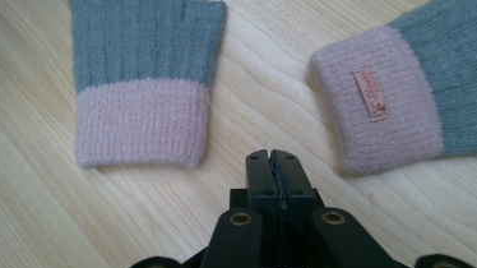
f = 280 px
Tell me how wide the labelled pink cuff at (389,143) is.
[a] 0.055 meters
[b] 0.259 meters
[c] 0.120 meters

a

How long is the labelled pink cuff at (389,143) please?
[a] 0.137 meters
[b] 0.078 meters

b

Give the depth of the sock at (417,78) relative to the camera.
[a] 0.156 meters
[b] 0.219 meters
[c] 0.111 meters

a

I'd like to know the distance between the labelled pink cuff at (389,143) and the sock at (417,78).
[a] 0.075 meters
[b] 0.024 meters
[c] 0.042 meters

c

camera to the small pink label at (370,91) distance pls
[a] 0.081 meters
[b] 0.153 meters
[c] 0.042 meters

b

